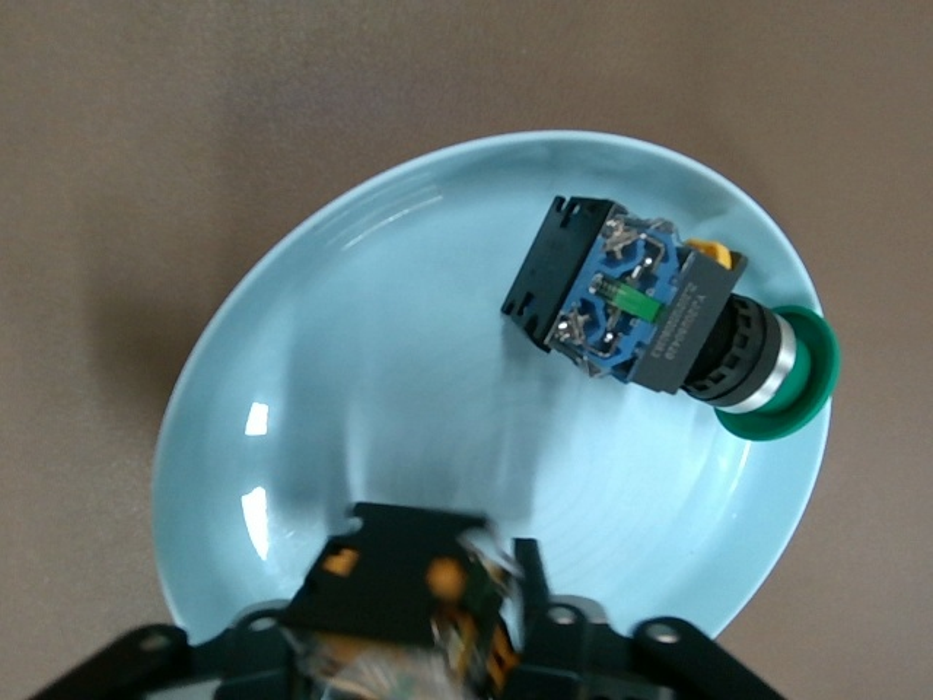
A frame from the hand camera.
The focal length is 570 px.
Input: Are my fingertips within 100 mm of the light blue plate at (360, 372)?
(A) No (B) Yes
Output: B
